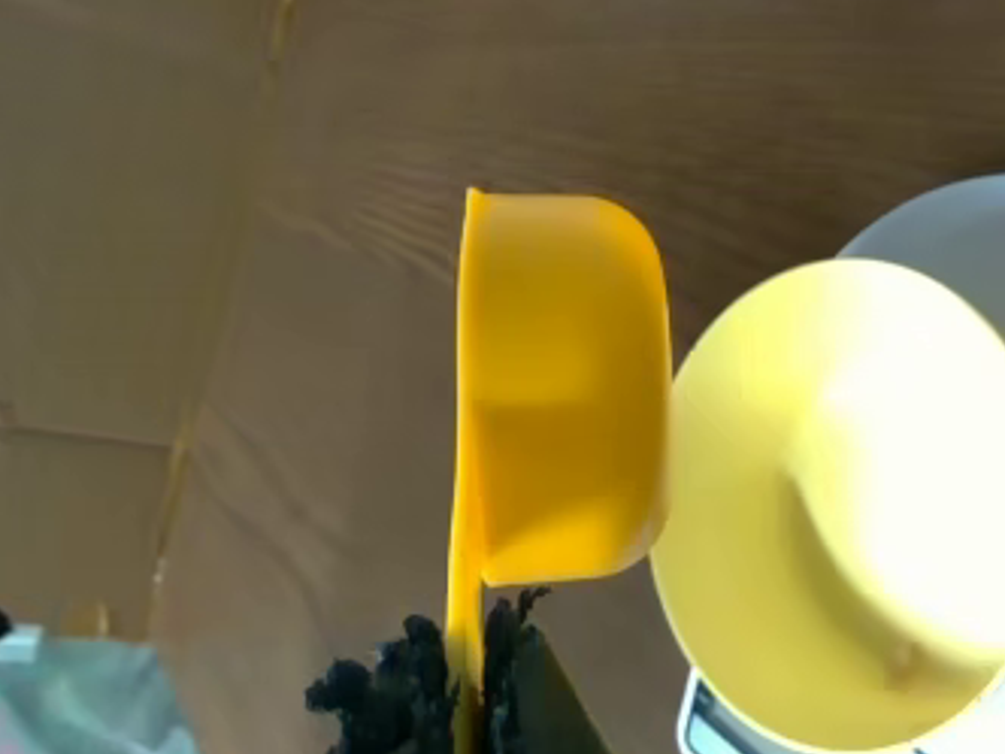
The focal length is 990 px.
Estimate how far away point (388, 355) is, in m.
0.64
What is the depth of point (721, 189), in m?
0.40
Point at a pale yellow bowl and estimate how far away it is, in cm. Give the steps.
Location: (867, 588)
Edges: (733, 307), (988, 690)
Apparent size = sqrt((988 - 733)**2 + (690 - 307)**2) = 460 px
Physical size ~ 11.2 cm
Distance = focal length * physical size / apparent size = 990 * 11.2 / 460 = 24.1 cm
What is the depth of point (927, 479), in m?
0.25
